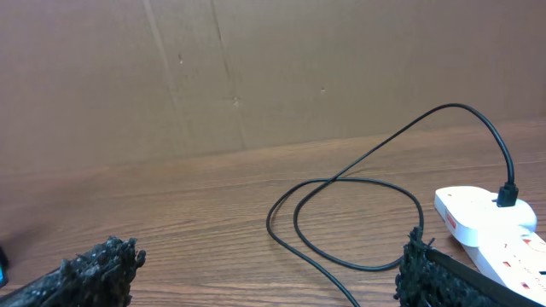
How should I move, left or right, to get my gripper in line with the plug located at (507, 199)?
Right
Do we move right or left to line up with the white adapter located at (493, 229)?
Right
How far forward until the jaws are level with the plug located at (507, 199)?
0.154 m
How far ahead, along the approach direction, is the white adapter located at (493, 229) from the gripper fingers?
0.139 m
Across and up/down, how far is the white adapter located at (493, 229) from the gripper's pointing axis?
Right: 0.214 m, down: 0.106 m
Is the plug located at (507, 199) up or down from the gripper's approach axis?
Down
